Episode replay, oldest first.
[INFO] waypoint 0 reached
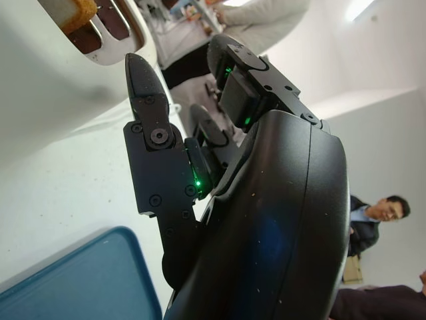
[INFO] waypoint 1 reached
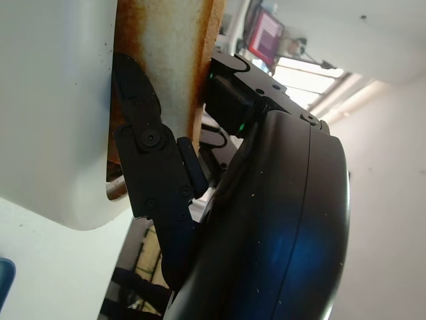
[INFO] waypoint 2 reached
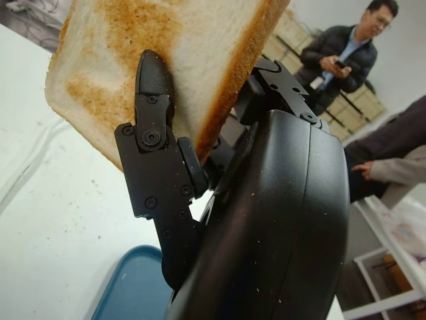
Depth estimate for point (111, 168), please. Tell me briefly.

Maybe 31 centimeters.

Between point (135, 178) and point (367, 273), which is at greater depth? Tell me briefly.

Looks like point (367, 273).

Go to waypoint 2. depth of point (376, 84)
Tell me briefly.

Roughly 248 centimeters from the viewpoint.

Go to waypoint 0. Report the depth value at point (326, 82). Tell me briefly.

Somewhere near 326 centimeters.

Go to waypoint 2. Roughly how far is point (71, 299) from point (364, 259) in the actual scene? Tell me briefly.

The distance is about 238 centimeters.

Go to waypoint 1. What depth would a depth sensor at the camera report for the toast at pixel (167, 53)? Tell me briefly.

9 centimeters from the camera.

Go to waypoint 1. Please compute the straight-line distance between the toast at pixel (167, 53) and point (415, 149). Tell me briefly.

About 331 centimeters.

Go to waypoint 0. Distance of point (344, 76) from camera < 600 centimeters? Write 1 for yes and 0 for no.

1

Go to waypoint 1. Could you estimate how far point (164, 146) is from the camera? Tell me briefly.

Its depth is about 8 centimeters.

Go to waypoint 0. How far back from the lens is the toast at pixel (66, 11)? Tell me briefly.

Maybe 10 centimeters.

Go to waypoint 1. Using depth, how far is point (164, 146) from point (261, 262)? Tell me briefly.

I'd say 5 centimeters.

